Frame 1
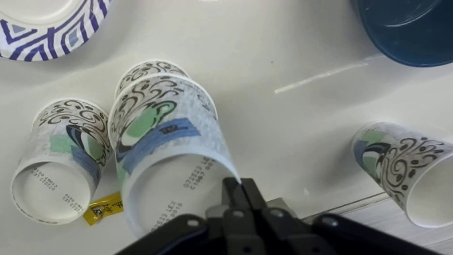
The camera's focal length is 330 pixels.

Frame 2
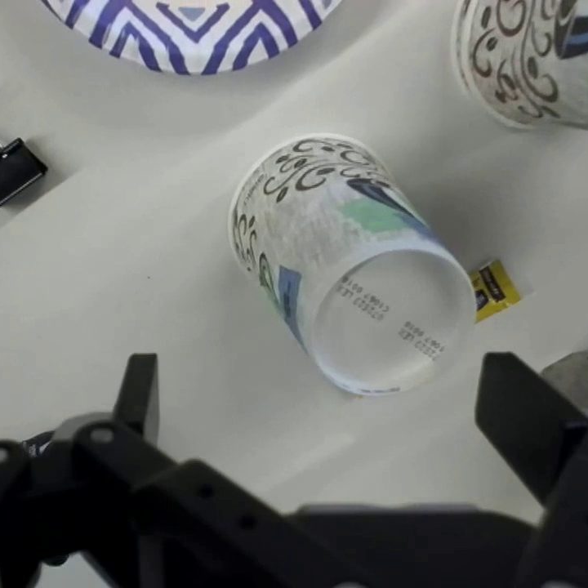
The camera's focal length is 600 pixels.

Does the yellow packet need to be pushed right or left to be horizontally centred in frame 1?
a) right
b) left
a) right
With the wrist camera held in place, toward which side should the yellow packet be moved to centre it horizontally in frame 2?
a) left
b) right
a) left
